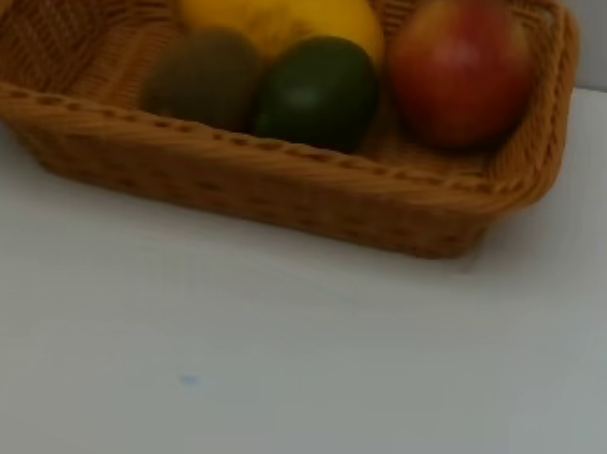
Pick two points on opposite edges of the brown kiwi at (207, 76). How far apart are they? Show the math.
Actual span ~ 5.1 cm
Opposite edges: (159, 62), (255, 90)
Span in pixels = sqrt((255 - 159)**2 + (90 - 62)**2) = 100 px
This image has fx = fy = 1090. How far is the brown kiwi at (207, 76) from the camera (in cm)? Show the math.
Depth = focal length * actual span / span in pixels = 1090 * 5.1 / 100 = 55.6 cm
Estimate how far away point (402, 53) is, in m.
0.578
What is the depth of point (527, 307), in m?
0.546
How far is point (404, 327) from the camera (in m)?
0.529
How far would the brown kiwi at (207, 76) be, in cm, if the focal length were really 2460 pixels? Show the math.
Depth = focal length * actual span / span in pixels = 2460 * 5.1 / 100 = 125.5 cm
